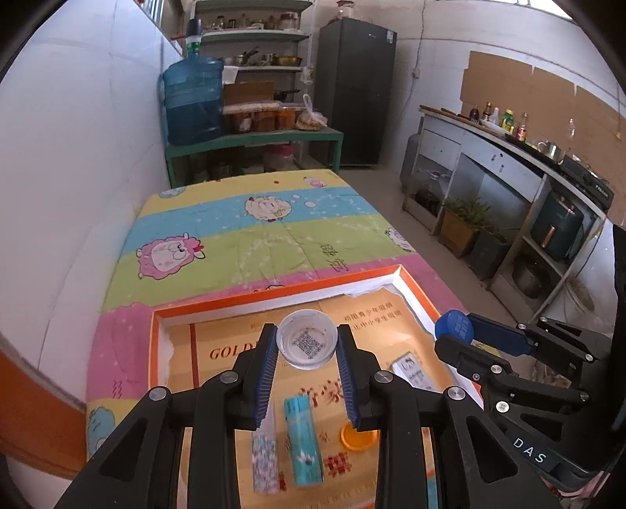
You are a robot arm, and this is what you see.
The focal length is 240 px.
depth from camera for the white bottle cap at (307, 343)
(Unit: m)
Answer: 0.119 metres
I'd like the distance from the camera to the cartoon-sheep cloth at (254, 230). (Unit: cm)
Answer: 39.0 centimetres
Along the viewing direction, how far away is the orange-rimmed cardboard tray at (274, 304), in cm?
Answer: 26.6 centimetres
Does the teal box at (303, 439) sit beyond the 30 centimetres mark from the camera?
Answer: no
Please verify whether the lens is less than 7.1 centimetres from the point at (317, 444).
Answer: no
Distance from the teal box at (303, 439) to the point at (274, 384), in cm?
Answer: 6.0 centimetres
